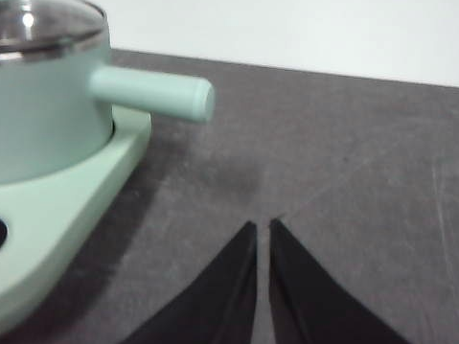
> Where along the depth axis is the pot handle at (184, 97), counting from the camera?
Its depth is about 0.291 meters.
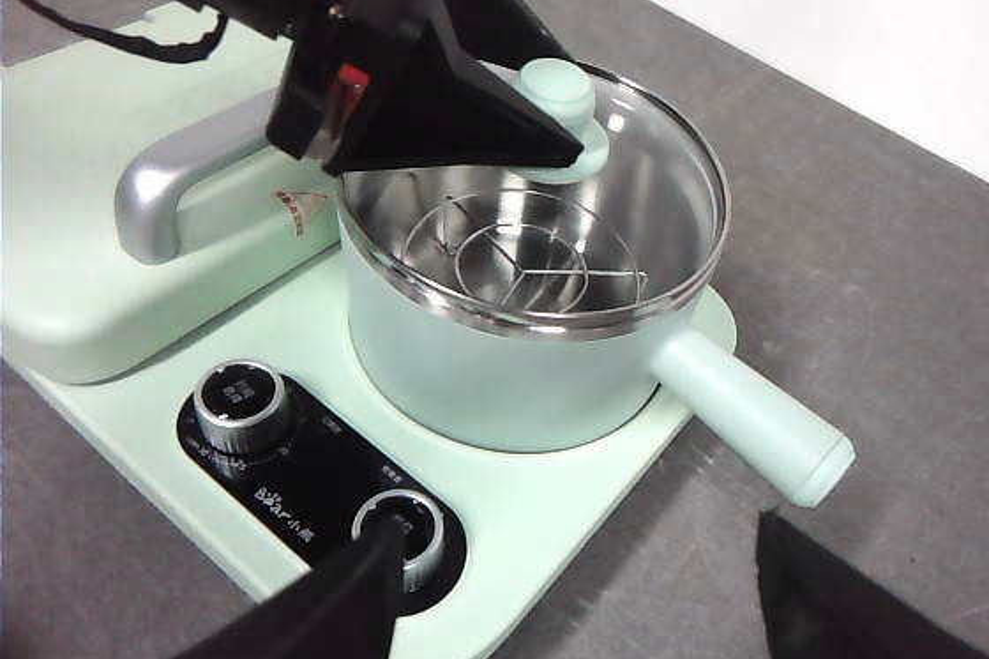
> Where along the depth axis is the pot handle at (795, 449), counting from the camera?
Its depth is about 0.291 meters.
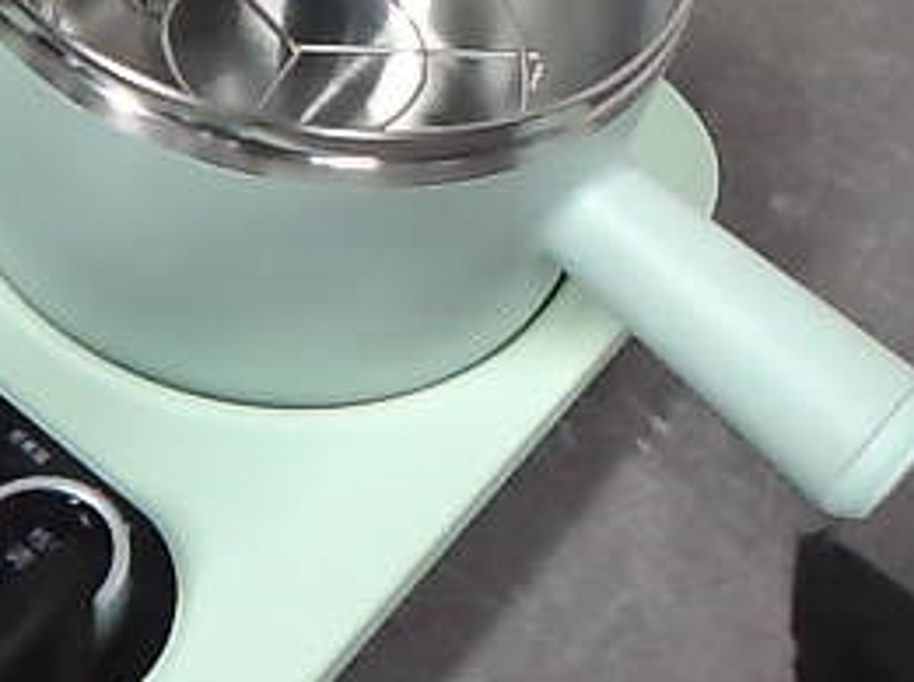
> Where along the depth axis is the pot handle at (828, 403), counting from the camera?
Its depth is about 0.293 meters.
